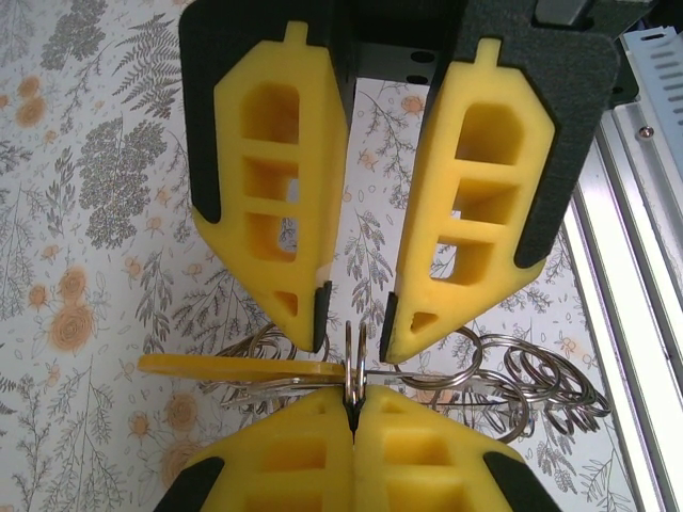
> Checking: how far is the surface at (183,395) from my camera right now?
33.7 centimetres
> Of the surface at (509,136) and the surface at (340,225), which is a longer way from the camera?
the surface at (340,225)
> In terms of distance to the camera, which is greater: the surface at (506,194) or the surface at (189,267)?
the surface at (189,267)
> Which object, the surface at (408,60) or the surface at (424,473), has more distance to the camera?
the surface at (408,60)
> Let me check the distance from the surface at (183,395) to the surface at (340,225).
19.0 centimetres
